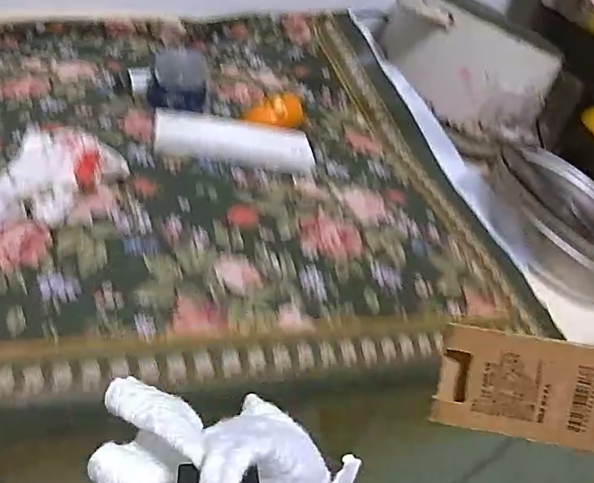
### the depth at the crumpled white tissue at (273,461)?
Around 123 mm.

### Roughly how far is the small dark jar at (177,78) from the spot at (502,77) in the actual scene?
Around 378 mm.

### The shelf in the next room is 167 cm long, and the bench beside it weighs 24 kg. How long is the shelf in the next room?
167 cm

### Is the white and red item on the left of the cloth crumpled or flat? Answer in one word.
Crumpled

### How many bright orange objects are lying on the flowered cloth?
Just one

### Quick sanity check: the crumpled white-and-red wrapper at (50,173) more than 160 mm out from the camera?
Yes.

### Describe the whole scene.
A table is covered with a dark green cloth patterned with pink flowers and a gold border. On it are a crumpled white-and-red item, a long white object, something orange and a small dark container, with a brown cardboard piece near the front corner. Metal cookware sits off to the right, and a white gripper or gloved hand shows at the bottom.

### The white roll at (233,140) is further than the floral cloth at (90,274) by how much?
Around 159 mm.

